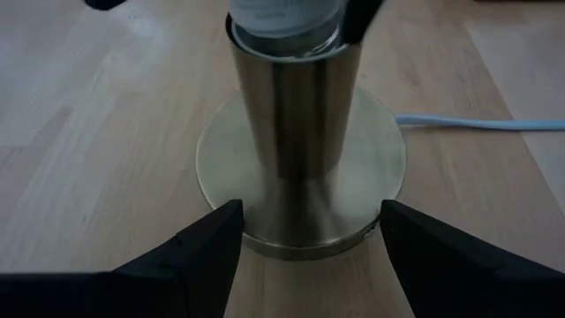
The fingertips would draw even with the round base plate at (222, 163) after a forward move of 0.04 m.
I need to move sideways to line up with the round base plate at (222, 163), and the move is 0.04 m to the left.
